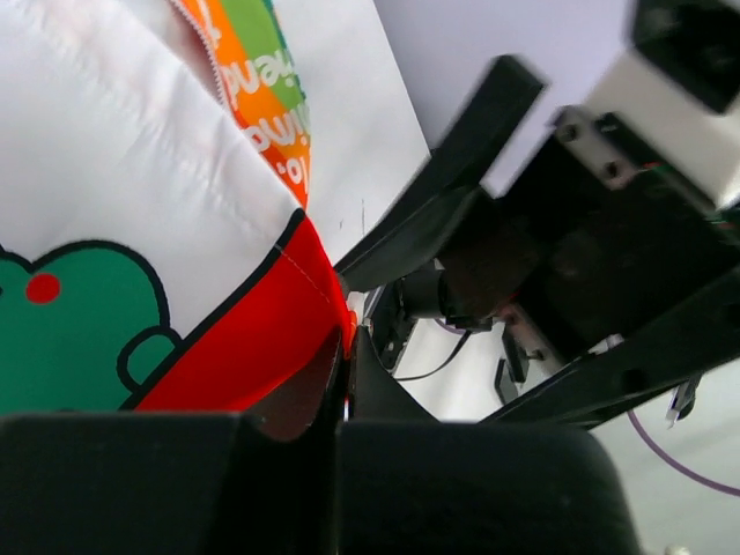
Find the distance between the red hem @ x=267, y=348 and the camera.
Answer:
11.8 centimeters
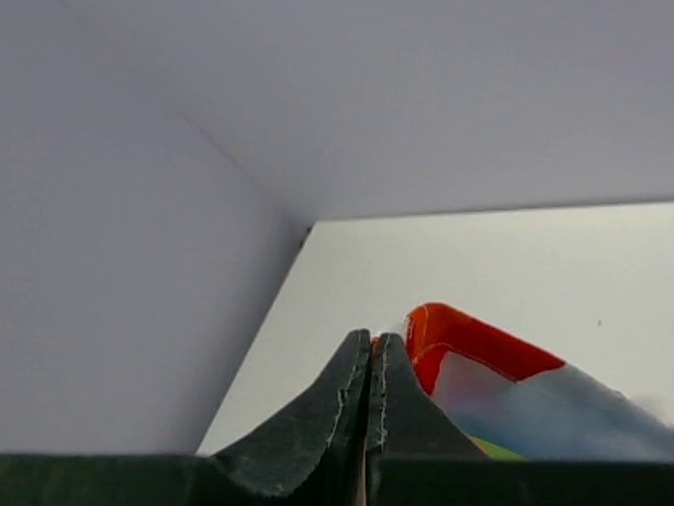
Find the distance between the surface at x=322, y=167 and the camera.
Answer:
84.0 centimeters
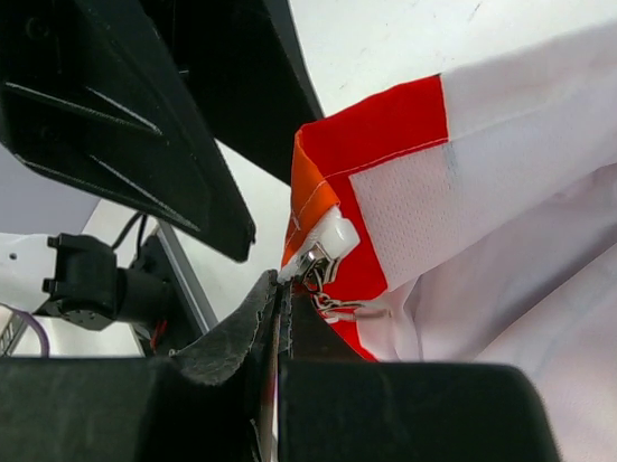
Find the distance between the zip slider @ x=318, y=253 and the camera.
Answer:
12.8 centimeters
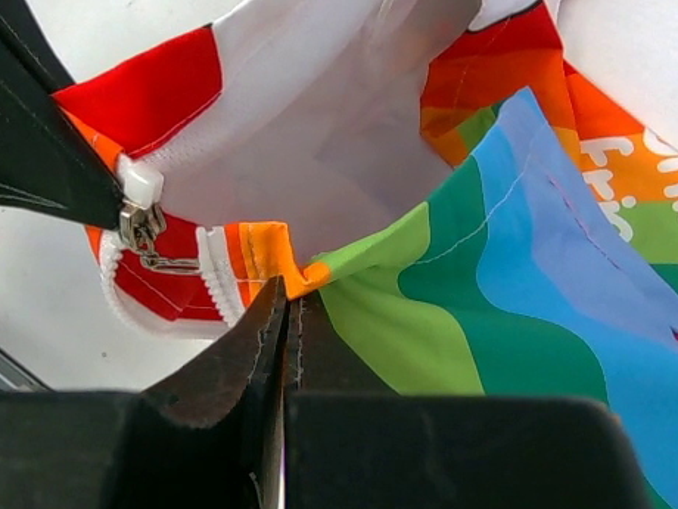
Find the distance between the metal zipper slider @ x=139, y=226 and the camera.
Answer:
12.9 centimeters
